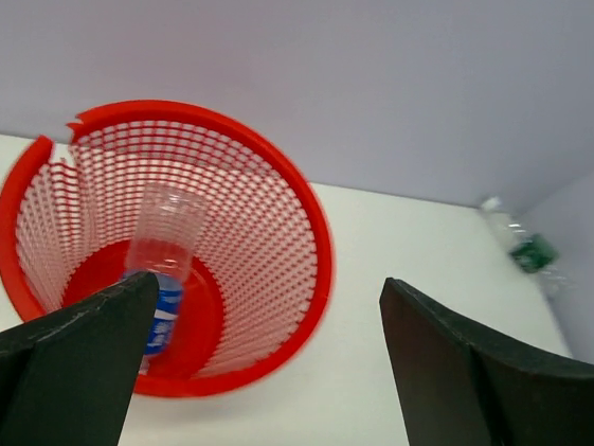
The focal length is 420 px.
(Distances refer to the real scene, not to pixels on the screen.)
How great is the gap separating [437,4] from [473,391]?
48.6 centimetres

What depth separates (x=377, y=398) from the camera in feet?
1.804

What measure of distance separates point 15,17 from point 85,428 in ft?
1.481

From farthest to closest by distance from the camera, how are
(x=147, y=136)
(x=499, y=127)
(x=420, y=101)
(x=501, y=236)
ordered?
(x=501, y=236)
(x=499, y=127)
(x=420, y=101)
(x=147, y=136)

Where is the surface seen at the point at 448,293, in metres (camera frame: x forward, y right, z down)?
(0.713, 0.258, 0.122)

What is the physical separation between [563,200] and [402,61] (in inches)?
21.68

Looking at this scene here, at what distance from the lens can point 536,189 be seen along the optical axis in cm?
84.9

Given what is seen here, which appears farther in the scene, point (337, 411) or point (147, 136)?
point (337, 411)

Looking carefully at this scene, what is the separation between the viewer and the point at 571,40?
0.537 meters

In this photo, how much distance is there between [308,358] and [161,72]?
39.5 centimetres

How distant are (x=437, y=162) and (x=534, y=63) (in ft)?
0.679

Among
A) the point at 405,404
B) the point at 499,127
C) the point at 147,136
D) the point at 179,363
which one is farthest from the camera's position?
the point at 499,127

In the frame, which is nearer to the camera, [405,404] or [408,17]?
[405,404]

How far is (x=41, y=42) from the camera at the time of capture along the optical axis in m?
0.425

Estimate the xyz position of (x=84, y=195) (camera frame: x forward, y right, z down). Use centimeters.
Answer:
(35.0, -18.2, -2.4)

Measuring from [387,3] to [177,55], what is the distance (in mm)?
235

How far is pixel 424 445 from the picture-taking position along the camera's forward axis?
4.11 inches

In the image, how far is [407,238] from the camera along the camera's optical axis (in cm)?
74.0

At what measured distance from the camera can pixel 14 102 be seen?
479 mm

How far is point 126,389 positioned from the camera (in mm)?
122

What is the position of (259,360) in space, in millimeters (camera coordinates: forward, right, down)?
(291, -26, 98)

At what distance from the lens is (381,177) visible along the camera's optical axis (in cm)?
73.3
